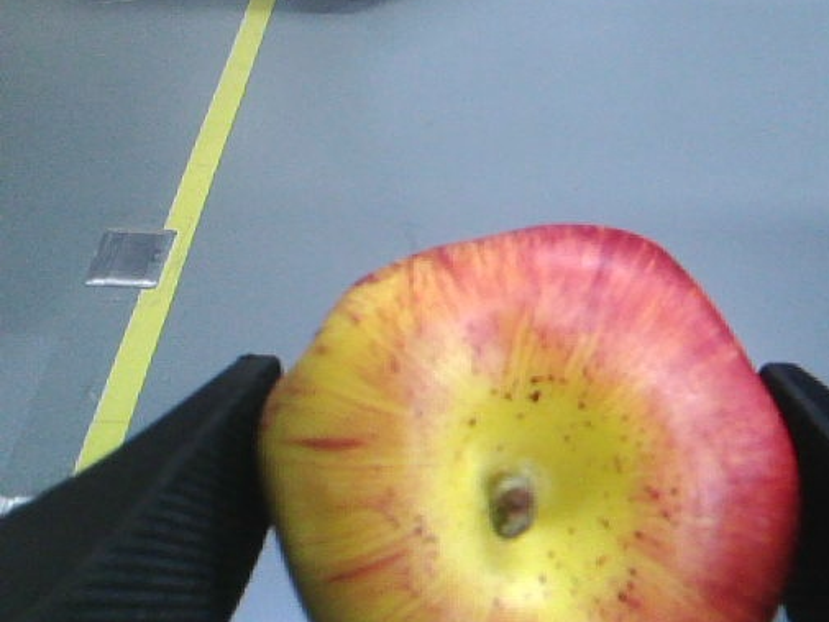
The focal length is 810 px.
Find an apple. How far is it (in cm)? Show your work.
Location: (522, 437)
Endpoints: (261, 429), (785, 429)
Size in pixels = 785 - 261 = 524 px
Actual size ~ 6.7 cm
Distance from the camera = focal length * actual size / size in pixels = 810 * 6.7 / 524 = 10.4 cm
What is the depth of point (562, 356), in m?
0.10
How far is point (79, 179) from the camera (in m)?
1.46
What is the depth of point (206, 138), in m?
1.52
